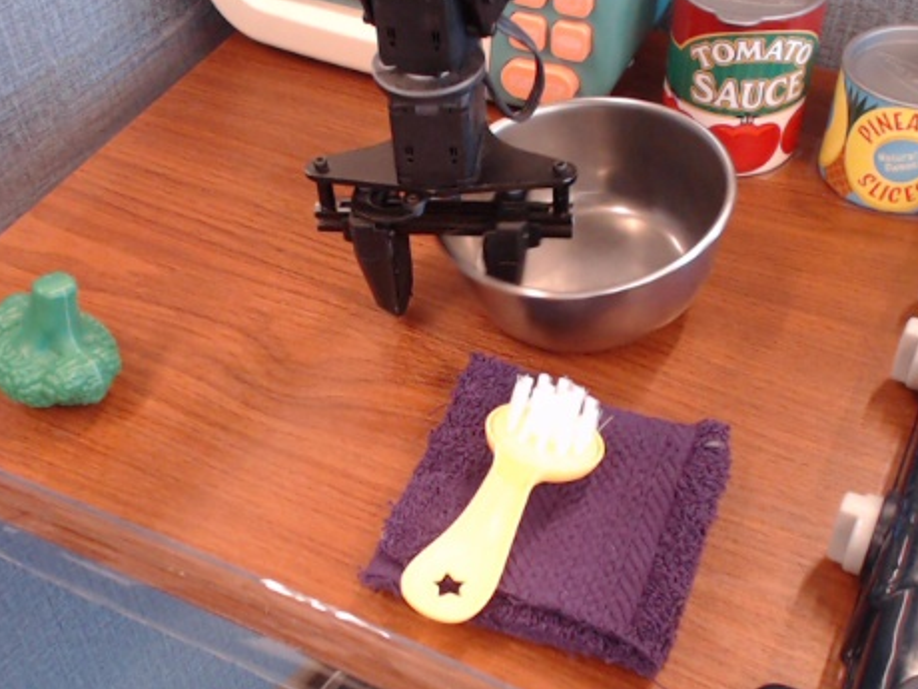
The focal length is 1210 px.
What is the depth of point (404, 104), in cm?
42.7
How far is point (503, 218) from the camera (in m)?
0.455
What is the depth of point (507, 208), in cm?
45.8
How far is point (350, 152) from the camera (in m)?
0.468
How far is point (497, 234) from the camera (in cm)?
45.6
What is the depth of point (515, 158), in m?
0.457
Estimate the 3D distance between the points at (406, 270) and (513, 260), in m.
0.058
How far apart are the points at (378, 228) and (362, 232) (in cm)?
0.7
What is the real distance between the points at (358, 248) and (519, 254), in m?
0.063
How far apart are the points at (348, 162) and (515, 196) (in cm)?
6.5
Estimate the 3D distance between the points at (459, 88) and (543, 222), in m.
0.069
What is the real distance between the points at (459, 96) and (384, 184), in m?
0.050
